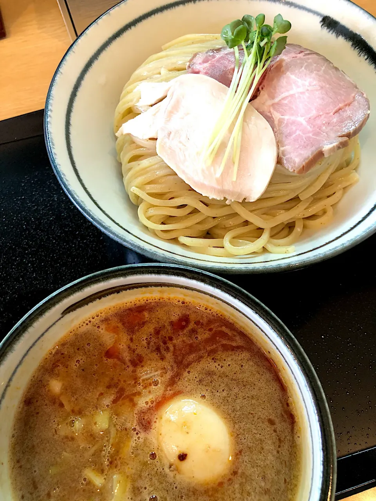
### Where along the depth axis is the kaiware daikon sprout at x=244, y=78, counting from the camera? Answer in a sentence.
The kaiware daikon sprout at x=244, y=78 has a depth from the camera of 31.3 cm.

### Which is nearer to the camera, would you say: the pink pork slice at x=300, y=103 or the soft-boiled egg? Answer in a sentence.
Between the pink pork slice at x=300, y=103 and the soft-boiled egg, the one that comes first in depth is the soft-boiled egg.

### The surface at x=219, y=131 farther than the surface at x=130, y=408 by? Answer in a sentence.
The distance from the camera to the surface at x=219, y=131 exceeds that to the surface at x=130, y=408 by 5.6 cm.

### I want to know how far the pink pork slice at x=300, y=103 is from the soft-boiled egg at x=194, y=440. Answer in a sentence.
The real-world distance between the pink pork slice at x=300, y=103 and the soft-boiled egg at x=194, y=440 is approximately 20.2 cm.

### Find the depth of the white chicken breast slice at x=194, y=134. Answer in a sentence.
Measured from the camera, the white chicken breast slice at x=194, y=134 is 31.8 cm away.

